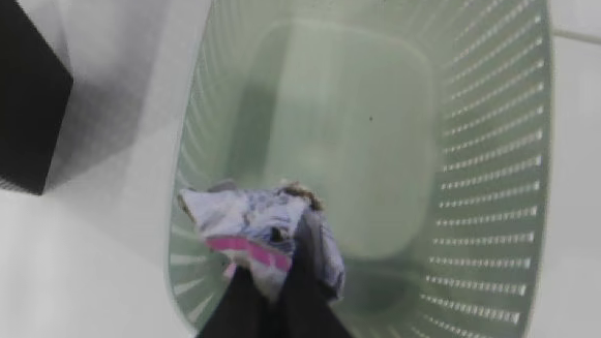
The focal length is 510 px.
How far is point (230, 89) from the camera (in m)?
0.292
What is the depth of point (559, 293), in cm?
29.6
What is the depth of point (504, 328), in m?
0.210
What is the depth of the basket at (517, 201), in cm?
21.5
